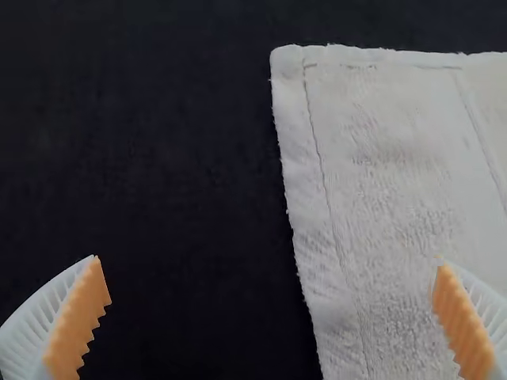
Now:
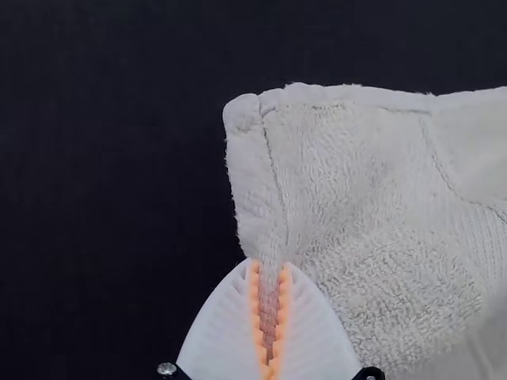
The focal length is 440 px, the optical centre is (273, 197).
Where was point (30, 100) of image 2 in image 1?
[87, 94]
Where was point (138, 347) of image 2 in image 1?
out of view
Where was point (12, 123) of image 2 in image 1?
[56, 119]
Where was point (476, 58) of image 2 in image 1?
out of view
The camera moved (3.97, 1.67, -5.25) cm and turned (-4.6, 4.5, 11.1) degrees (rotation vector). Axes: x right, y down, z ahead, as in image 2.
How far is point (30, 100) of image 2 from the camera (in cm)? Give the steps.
Match in image 1: (87, 94)
Lens distortion: too large to triangulate
Estimated depth ≈ 20.5 cm
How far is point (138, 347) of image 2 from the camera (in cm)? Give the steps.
Match in image 1: out of view, so can't triangulate
Estimated depth ≈ 16.7 cm
